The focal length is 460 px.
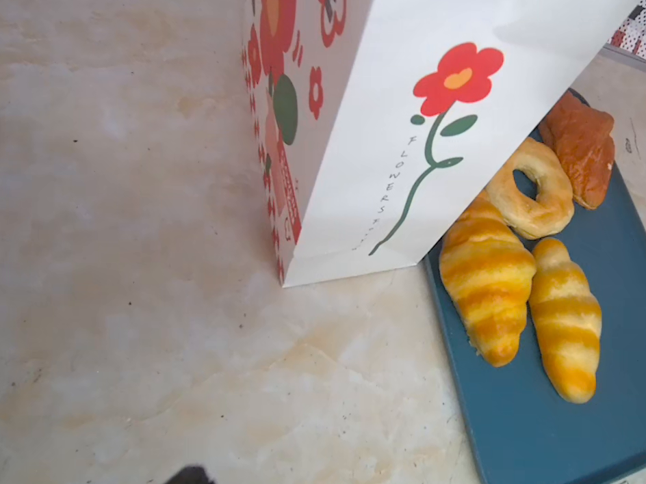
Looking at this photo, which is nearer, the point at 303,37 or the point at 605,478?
the point at 303,37

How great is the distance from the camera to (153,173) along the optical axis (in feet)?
1.22

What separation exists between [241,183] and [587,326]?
0.30m

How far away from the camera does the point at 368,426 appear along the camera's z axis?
1.065 ft

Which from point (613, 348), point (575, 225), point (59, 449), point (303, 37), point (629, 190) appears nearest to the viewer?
point (303, 37)

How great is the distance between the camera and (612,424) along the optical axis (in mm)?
352

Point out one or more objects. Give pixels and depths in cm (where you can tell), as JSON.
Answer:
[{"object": "ring doughnut", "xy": [534, 190]}, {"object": "paper bag", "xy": [451, 59], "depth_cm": 17.2}, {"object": "blue tray", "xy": [586, 448], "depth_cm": 33.9}]

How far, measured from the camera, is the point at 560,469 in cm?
33.0

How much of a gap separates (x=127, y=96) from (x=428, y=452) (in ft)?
1.09

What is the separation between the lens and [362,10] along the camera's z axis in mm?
154

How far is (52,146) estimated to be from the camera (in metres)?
0.36

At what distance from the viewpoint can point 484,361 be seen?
355mm

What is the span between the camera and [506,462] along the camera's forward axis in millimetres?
327

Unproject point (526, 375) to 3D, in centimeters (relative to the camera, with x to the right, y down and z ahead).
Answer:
(16.8, 10.4, 35.5)

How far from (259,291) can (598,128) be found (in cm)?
36.3

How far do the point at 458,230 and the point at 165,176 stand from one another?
22.1 cm

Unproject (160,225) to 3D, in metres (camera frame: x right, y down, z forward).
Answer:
(-0.105, -0.011, 0.356)

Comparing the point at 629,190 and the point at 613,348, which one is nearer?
the point at 613,348
